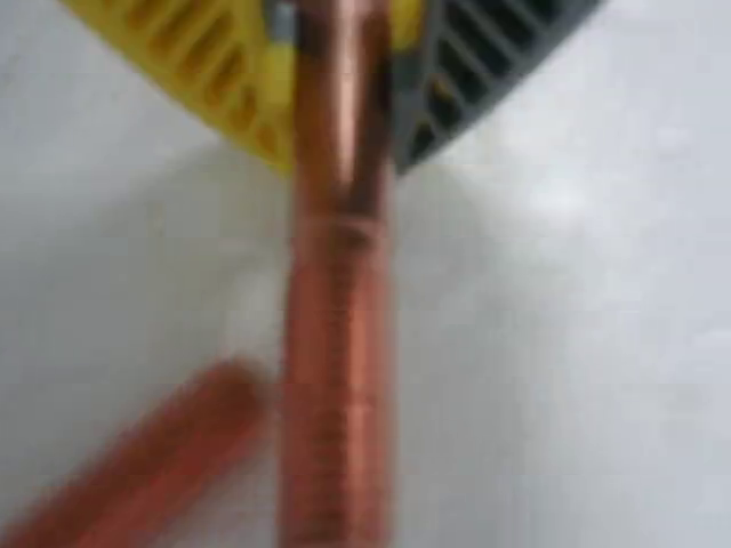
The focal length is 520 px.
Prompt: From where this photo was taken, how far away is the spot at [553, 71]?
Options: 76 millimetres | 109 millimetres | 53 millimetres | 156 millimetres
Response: 109 millimetres

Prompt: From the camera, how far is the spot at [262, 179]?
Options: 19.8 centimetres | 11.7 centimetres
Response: 11.7 centimetres

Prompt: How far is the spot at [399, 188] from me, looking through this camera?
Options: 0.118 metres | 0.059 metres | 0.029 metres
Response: 0.118 metres

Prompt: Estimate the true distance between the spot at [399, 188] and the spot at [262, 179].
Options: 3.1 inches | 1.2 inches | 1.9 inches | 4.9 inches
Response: 1.2 inches

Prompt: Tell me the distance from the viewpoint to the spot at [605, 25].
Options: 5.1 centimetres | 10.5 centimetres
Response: 10.5 centimetres

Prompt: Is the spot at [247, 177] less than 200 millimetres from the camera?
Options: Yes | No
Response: Yes

